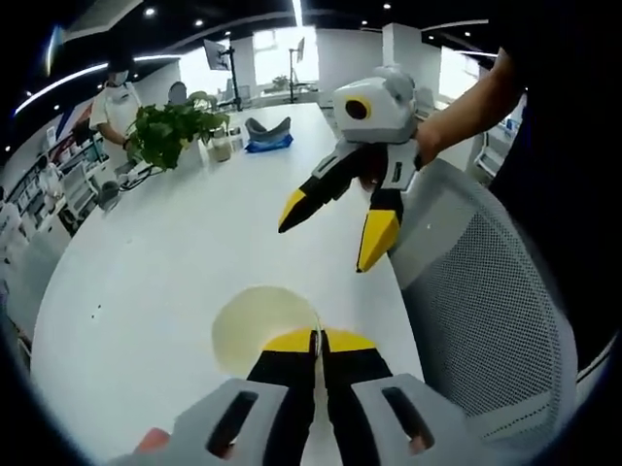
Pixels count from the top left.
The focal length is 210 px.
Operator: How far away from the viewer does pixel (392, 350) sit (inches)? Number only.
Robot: 8.6
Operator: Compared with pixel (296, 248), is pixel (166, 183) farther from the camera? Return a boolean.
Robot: true
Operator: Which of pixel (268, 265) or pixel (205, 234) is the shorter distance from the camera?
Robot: pixel (268, 265)
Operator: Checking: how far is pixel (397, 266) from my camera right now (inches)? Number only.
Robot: 14.1
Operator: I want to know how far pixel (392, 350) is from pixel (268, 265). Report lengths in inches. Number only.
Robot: 9.0
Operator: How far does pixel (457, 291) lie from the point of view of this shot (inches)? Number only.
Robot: 9.1
